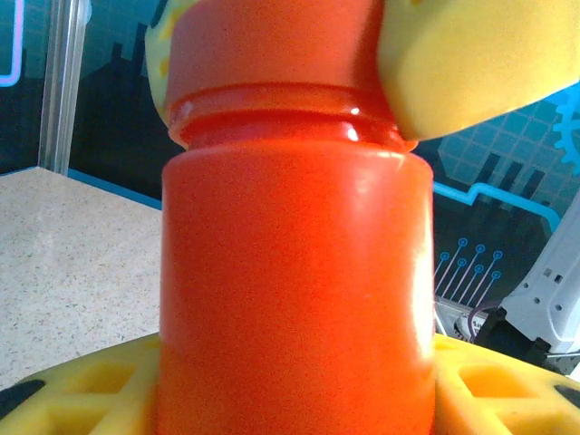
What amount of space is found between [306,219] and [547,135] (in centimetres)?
72.2

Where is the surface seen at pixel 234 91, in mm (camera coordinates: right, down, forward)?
(-9, -19, 54)

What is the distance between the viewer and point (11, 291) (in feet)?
1.221

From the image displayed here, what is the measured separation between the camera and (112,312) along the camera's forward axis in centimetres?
39.3

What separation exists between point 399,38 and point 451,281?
73.4 cm

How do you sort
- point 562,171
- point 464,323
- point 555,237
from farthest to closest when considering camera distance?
point 562,171 → point 464,323 → point 555,237

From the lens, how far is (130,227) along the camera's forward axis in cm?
57.1

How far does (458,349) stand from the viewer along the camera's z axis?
73 mm

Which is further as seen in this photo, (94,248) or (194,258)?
(94,248)

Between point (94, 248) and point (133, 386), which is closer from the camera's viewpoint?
point (133, 386)

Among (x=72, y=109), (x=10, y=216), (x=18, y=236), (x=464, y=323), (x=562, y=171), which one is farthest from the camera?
(x=72, y=109)

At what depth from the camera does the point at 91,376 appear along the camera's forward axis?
0.066 metres

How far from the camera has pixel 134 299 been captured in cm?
42.2

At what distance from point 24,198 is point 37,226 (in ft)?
0.294

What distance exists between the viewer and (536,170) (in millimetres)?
623

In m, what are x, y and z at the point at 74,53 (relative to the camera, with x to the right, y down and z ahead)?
(-0.383, -0.290, 0.621)

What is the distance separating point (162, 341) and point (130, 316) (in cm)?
38.2

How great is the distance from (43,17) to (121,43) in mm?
118

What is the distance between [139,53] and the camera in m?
0.624

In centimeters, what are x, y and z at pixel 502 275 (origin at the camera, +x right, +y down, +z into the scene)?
(41.7, 11.4, 68.5)

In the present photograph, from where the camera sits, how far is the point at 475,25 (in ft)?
0.159

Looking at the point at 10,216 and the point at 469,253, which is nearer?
the point at 10,216

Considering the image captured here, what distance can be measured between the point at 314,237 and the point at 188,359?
0.028 meters
